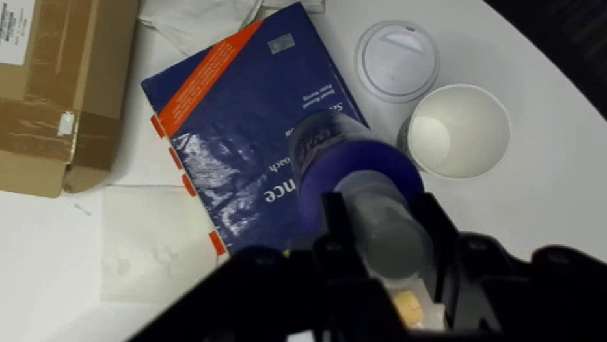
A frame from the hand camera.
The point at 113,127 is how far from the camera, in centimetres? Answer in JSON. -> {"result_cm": 47.9}
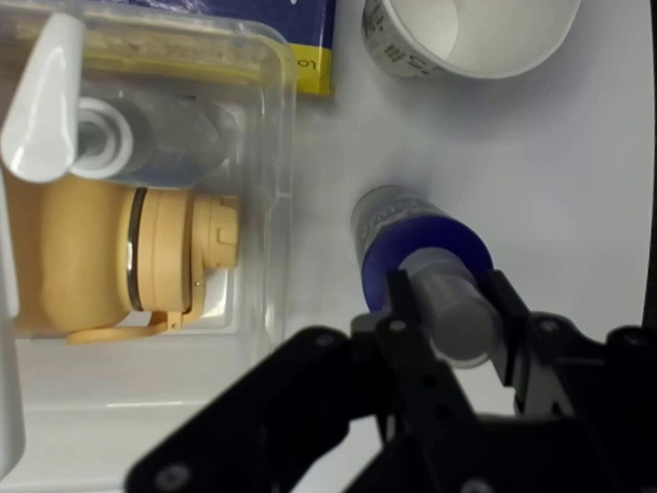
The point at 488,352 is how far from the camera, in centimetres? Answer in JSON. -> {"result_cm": 14.2}
